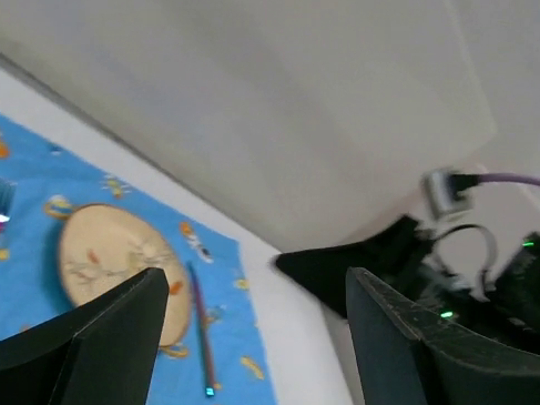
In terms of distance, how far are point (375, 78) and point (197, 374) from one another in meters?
0.589

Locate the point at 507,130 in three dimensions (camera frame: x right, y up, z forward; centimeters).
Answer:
(53.8, 16.3, 98.6)

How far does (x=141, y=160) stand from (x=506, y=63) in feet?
2.353

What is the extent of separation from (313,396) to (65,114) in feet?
2.039

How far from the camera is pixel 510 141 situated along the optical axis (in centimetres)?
101.5

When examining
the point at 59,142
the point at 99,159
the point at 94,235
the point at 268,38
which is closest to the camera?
the point at 94,235

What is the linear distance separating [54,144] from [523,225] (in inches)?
33.89

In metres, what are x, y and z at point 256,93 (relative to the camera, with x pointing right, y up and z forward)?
(-0.023, 0.187, 0.762)

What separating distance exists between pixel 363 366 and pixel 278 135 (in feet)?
2.419

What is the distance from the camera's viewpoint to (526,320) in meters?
0.282

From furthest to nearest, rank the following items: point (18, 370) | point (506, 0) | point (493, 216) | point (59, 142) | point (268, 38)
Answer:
point (493, 216) → point (506, 0) → point (268, 38) → point (59, 142) → point (18, 370)

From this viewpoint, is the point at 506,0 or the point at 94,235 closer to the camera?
the point at 94,235

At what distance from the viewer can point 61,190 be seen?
54.0 cm

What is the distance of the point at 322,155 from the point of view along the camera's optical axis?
90.1cm

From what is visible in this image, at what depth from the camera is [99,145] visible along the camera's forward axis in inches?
26.48

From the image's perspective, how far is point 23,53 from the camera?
2.056 ft

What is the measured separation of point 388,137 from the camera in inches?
35.87

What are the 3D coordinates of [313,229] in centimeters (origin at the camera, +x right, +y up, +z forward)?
(10.5, -6.6, 105.6)

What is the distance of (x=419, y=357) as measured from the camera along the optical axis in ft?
0.246

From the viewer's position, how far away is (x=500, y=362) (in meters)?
0.066

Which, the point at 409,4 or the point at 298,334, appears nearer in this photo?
the point at 409,4

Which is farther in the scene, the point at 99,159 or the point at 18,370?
the point at 99,159

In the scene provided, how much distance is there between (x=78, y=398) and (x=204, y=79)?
2.254 ft
